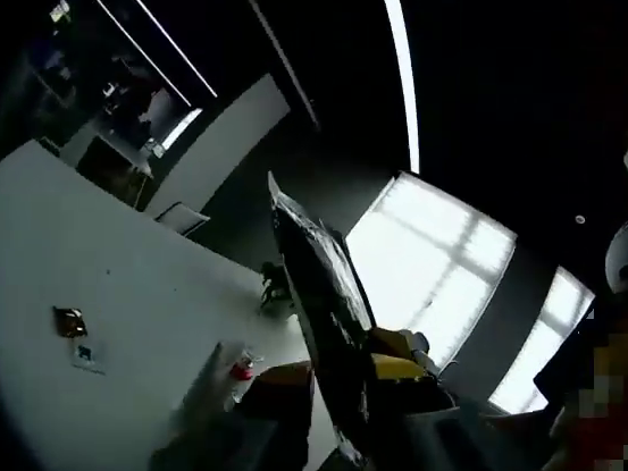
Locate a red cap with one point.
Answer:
[241,370]

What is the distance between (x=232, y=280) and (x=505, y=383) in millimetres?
2748

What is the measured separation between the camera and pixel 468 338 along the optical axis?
1.865m

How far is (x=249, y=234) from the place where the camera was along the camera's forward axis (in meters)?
3.186

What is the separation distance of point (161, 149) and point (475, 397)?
23.483ft

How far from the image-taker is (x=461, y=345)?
6.131ft

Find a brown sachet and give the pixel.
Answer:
[69,320]

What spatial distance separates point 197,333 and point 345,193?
8.885 ft

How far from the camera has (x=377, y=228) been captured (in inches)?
110.12

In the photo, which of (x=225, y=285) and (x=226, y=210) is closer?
(x=225, y=285)

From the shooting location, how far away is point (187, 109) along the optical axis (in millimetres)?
5192

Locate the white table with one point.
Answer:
(73, 249)

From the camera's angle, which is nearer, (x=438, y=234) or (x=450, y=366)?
(x=450, y=366)

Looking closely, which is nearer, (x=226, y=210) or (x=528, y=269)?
(x=528, y=269)

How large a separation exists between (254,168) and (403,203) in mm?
2312

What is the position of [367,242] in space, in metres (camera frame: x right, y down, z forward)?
(0.627, 0.078, 2.772)

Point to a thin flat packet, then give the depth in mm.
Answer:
(321,283), 116 mm

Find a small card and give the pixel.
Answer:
(86, 356)

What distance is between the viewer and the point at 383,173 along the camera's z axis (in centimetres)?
298.1

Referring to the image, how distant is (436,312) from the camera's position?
2.173 metres

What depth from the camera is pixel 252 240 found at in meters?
3.134

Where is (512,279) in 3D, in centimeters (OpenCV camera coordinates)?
(213.5, 45.8, 189.2)
